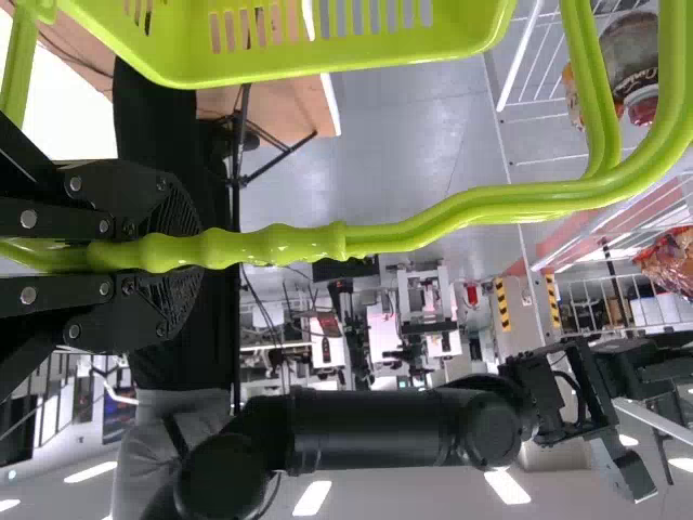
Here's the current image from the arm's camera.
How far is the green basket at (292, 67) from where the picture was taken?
346 mm
